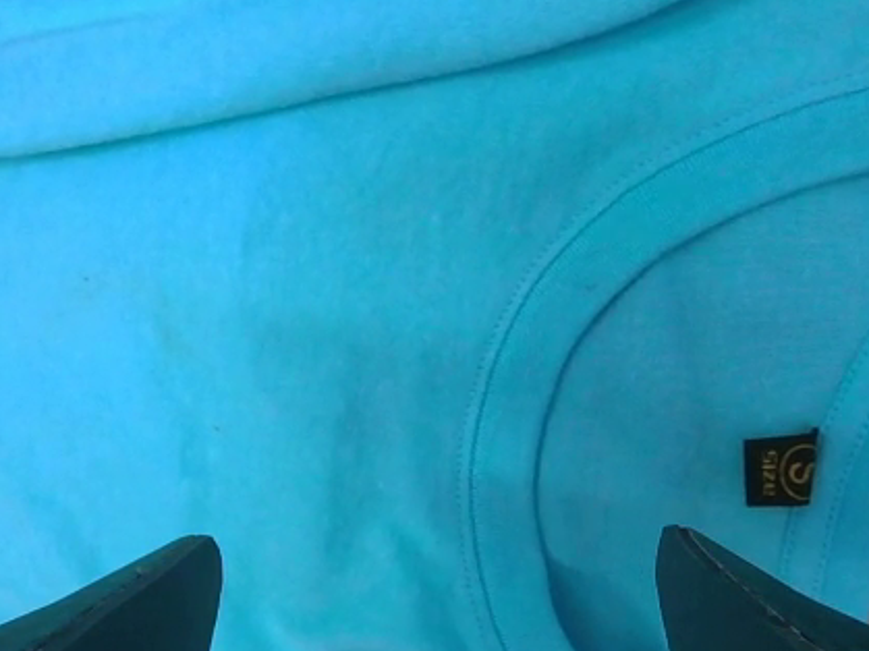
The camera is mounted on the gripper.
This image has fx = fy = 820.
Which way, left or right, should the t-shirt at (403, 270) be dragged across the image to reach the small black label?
right

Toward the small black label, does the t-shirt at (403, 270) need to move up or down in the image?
down

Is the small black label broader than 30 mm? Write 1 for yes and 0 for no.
0

